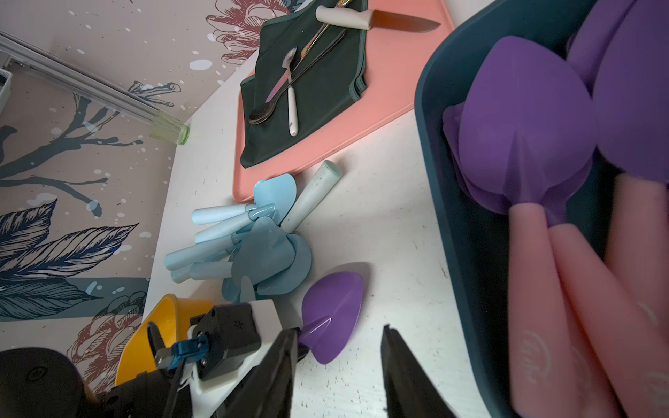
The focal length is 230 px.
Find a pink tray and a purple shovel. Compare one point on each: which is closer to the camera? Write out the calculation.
Pink tray: at (398, 51), depth ~ 27.2 cm
Purple shovel: at (333, 299), depth ~ 24.0 cm
Comparison: 24.0 < 27.2
Answer: purple shovel
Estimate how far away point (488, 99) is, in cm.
16.9
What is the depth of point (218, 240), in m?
0.346
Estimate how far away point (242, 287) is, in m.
0.300
